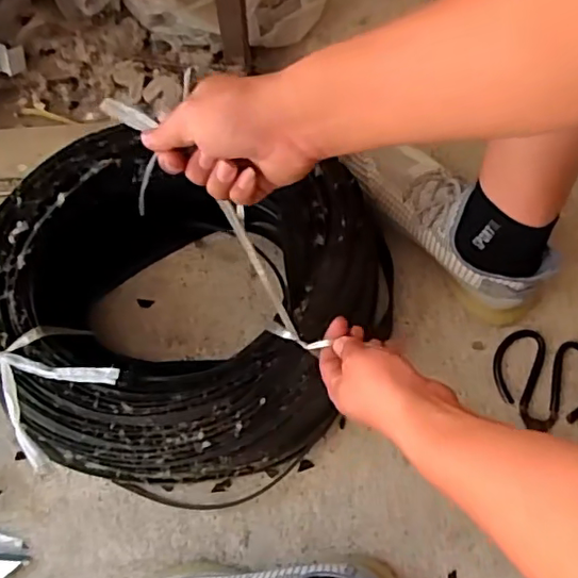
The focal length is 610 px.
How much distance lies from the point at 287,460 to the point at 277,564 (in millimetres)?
114

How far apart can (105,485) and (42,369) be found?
7.59 inches

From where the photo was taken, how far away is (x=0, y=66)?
2.595 feet

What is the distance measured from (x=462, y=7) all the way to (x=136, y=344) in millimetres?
519

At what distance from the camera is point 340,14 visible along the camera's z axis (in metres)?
0.86

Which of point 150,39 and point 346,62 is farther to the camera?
point 150,39

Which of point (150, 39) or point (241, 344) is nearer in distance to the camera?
point (241, 344)

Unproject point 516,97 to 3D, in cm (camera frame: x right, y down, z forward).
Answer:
(12.8, -10.7, 34.5)

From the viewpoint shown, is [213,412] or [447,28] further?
[213,412]

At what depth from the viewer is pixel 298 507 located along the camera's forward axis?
0.68 m

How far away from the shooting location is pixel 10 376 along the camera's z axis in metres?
0.58

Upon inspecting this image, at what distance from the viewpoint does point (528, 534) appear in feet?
1.05

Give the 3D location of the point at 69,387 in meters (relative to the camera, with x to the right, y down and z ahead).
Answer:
(-0.208, 0.094, 0.579)

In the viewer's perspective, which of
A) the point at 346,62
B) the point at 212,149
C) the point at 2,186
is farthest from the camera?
the point at 2,186

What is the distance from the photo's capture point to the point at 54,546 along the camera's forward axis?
665 millimetres

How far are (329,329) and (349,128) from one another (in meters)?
0.22

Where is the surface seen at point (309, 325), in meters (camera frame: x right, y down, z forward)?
(0.020, 0.035, 0.592)

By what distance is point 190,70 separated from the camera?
78.4cm

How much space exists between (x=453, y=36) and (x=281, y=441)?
1.419ft

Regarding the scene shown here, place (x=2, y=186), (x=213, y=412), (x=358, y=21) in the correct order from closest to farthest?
(x=213, y=412) < (x=2, y=186) < (x=358, y=21)

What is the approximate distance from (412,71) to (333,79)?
0.05 meters

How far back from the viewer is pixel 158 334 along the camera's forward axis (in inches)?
28.90

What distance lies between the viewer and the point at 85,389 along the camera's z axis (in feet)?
1.90
